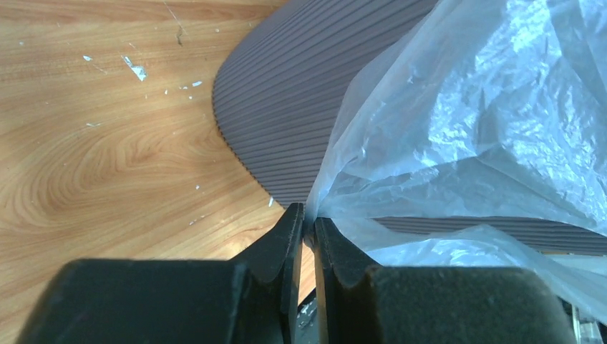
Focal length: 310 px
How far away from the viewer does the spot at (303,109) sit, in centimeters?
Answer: 17.3cm
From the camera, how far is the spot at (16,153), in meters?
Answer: 0.153m
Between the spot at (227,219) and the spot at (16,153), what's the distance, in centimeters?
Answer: 13.0cm
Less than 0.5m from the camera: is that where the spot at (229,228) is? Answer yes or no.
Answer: Yes
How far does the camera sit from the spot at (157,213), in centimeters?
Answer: 20.2cm
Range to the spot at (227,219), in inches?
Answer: 9.5in
